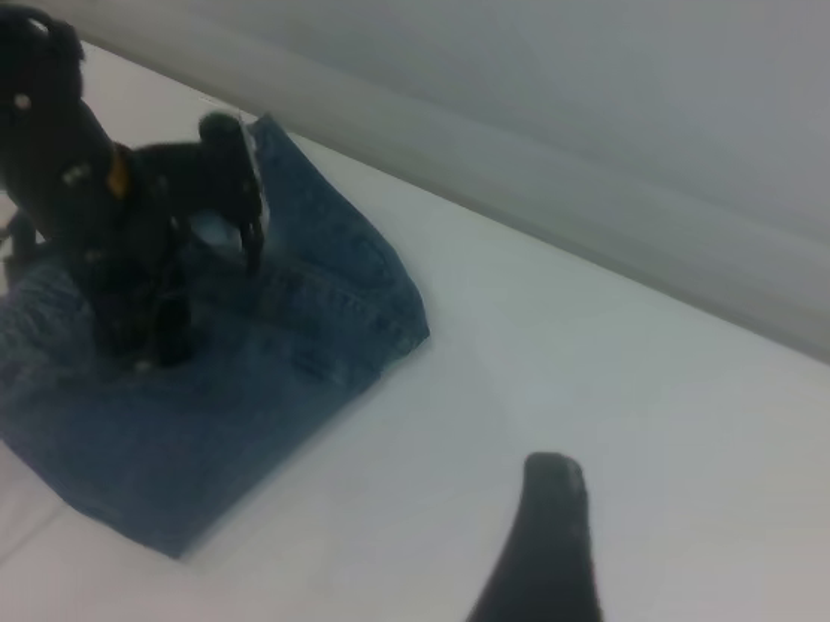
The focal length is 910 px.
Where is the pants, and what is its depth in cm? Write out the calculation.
Position in the image: (224, 413)
Edge pixels: (35, 471), (344, 199)
Size in pixels = sqrt((344 - 35)^2 + (471 - 199)^2) = 412 px
Real size ≈ 29.6 cm
Distance = focal length * real size / size in pixels = 910 * 29.6 / 412 = 65.4 cm
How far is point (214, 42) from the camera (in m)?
0.836
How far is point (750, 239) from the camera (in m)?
0.714
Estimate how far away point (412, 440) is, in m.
0.635
